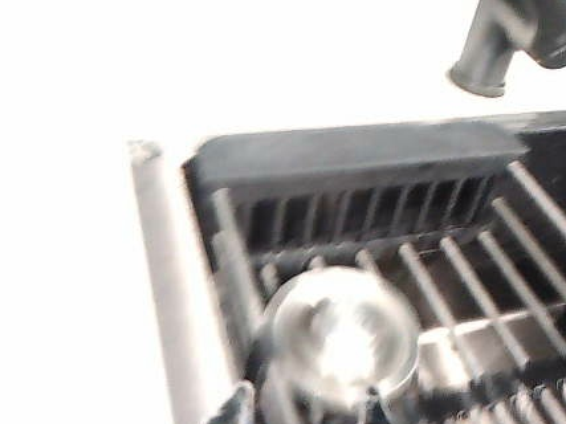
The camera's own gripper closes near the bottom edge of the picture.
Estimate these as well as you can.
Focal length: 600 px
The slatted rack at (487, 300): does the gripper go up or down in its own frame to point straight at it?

down

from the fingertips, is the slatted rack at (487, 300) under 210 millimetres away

no

